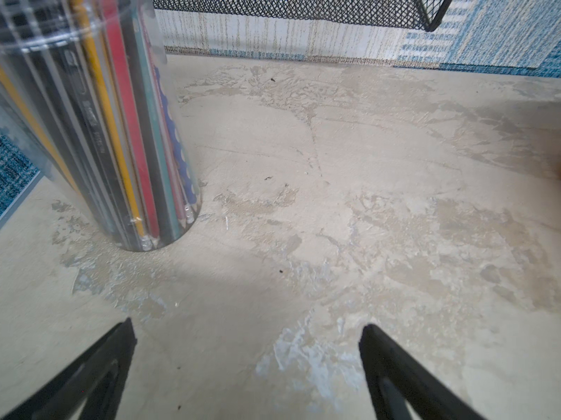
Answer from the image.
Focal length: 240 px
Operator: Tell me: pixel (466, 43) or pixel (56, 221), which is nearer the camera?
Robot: Pixel (56, 221)
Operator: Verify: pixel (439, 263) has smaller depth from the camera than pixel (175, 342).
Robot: No
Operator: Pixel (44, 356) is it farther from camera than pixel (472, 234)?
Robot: No
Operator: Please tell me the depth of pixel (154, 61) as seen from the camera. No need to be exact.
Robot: 11 centimeters
